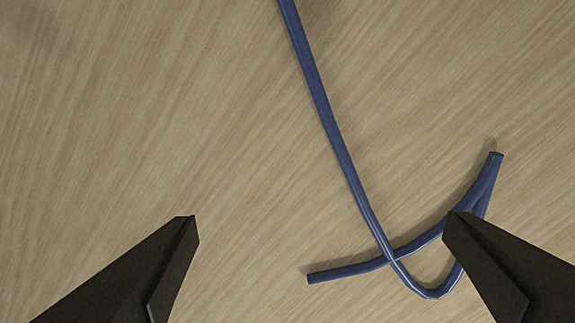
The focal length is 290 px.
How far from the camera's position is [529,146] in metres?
0.141

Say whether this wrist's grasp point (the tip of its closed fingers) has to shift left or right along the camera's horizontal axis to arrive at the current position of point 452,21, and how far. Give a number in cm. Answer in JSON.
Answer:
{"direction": "right", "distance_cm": 5.4}

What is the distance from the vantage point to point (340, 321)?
0.647 feet

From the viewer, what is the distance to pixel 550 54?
12.2cm

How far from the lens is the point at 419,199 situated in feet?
0.503

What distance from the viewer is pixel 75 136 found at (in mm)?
133

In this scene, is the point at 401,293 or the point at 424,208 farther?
the point at 401,293

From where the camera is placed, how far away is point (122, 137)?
0.440 ft

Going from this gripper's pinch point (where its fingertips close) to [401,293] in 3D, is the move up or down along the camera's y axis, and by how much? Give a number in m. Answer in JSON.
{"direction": "down", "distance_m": 0.061}

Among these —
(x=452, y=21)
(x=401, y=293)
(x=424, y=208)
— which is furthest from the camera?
(x=401, y=293)

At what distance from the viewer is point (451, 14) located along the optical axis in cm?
11.4

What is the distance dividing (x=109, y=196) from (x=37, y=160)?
35 millimetres

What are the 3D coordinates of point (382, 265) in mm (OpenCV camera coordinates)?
(54, 59, 166)

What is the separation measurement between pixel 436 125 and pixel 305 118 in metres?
0.061

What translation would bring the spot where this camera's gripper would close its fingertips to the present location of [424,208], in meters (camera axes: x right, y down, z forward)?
(0.062, 0.002, 0.051)

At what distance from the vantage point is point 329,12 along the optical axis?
0.113 meters

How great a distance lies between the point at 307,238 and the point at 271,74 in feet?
0.300

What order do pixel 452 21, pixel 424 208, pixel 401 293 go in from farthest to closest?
pixel 401 293 > pixel 424 208 > pixel 452 21

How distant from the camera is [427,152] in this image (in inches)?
5.55

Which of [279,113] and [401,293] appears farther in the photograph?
[401,293]

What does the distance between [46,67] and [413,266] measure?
0.211 meters

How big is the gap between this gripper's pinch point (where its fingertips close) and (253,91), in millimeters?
64

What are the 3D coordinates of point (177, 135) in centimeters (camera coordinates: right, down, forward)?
(-5.1, -1.2, 13.4)

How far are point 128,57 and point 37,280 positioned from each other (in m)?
0.152

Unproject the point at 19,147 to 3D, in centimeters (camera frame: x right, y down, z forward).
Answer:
(-12.5, -0.6, 13.5)

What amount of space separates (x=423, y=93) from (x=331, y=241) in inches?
3.60
